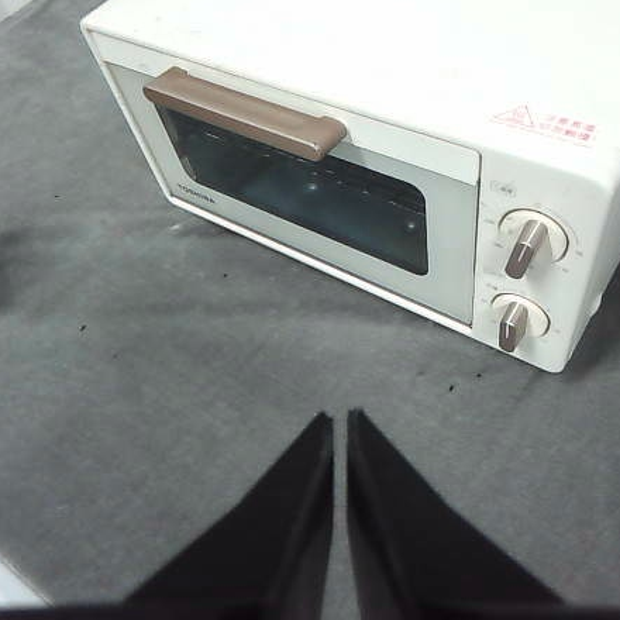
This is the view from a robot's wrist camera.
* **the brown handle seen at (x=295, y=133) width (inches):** 1
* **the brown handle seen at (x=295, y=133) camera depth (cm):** 35
